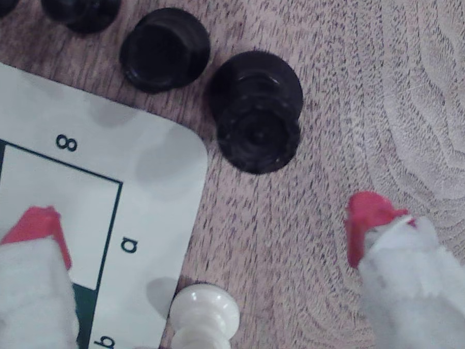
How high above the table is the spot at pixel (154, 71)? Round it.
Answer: 3cm
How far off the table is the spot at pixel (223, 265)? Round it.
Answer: 0cm
